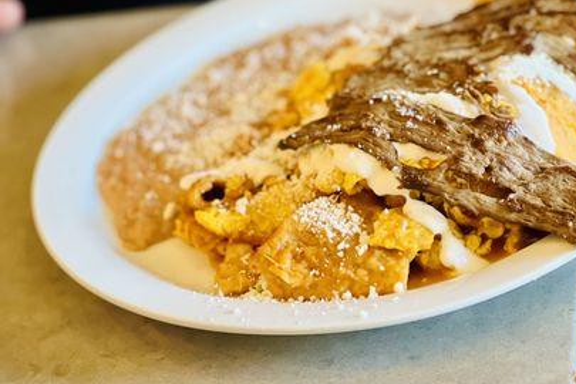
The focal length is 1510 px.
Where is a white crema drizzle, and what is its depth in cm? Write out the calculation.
Position in the image: (393, 187)
Endpoints: (317, 147), (485, 265)
Size in the image = √((485 − 317)² + (265 − 147)²) = 205 px
True size ≈ 8.0 cm
Distance from the camera = focal length × true size ÷ size in the image = 1510 × 8.0 ÷ 205 = 58.9 cm
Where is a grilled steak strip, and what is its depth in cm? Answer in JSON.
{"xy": [491, 169], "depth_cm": 57.7}
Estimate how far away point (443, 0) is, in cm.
78.0
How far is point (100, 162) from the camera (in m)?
0.704
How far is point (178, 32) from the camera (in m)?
0.780
